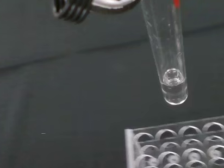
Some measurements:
* **farther object (the spot at (36, 83) | the rack at (206, 166)):** The spot at (36, 83).
* **the spot at (24, 34) camera distance:** 59.1 centimeters.
* **camera depth of the spot at (67, 134):** 46.0 centimeters.
* **the spot at (29, 109) z distance from camera:** 50.0 centimeters.
* **est. distance the spot at (107, 55) to the rack at (206, 166):** 22.2 centimeters.
* **estimated depth of the spot at (107, 55):** 51.4 centimeters.
* **estimated depth of the spot at (14, 129):** 48.8 centimeters.
* **depth reading for the spot at (153, 73):** 47.4 centimeters.
